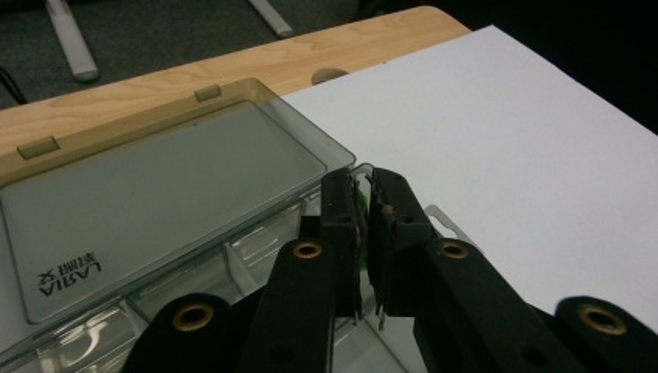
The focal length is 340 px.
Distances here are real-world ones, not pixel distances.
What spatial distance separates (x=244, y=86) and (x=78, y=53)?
120.2cm

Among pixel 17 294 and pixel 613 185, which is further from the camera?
pixel 613 185

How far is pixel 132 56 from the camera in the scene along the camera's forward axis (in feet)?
4.013

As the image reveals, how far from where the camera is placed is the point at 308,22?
1.563m

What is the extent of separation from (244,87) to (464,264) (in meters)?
0.252

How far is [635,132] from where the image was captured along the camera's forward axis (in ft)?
1.153

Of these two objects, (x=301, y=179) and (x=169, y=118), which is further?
(x=169, y=118)

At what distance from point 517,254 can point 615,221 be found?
0.108 metres

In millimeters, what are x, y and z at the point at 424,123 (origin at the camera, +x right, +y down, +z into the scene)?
(86, -57, 302)

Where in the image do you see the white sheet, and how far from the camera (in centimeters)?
(526, 140), 31.4 centimeters

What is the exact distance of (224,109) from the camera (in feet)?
0.874

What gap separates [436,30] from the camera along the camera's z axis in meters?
0.443

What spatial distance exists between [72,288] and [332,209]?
0.151m

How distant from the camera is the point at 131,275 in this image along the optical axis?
170 mm

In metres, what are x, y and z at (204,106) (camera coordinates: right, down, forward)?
(-0.098, -0.063, 0.265)

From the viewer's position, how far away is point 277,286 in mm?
62

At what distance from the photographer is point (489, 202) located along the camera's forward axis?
263 mm

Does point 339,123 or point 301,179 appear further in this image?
point 339,123

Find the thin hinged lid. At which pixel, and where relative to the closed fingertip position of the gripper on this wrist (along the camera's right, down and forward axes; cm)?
[155, 187], offset (-12.0, -0.7, 10.1)
